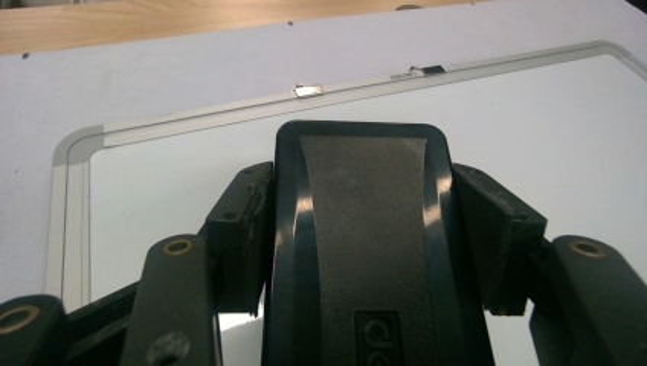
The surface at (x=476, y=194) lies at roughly 7.8 cm from the camera.
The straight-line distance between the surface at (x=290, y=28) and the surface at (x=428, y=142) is 23.8 cm.
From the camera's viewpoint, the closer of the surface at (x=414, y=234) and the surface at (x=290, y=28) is the surface at (x=414, y=234).
